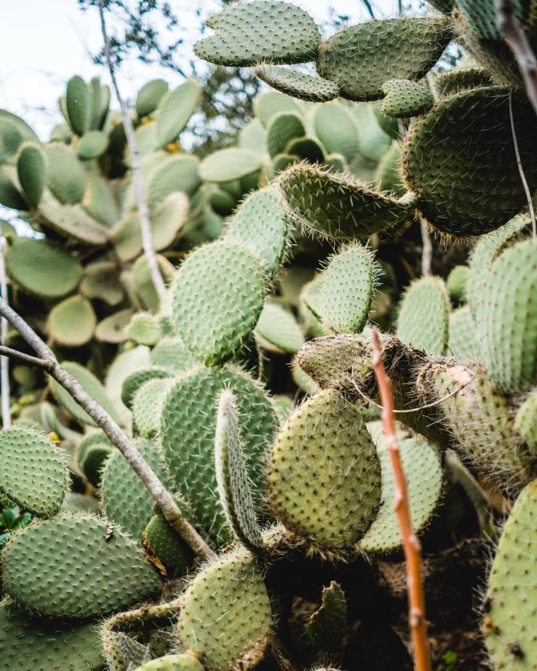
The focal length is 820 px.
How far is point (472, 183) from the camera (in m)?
1.264
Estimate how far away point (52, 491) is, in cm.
128.7
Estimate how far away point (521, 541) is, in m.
0.934
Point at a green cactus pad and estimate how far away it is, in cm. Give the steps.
Location: (201, 434)
Endpoints: (207, 529), (219, 368)
Apparent size = √((219 - 207)² + (529 - 368)²) = 161 px
Physical size ≈ 27.0 cm
Depth = focal length · physical size / apparent size = 820 · 27.0 / 161 = 137.5 cm
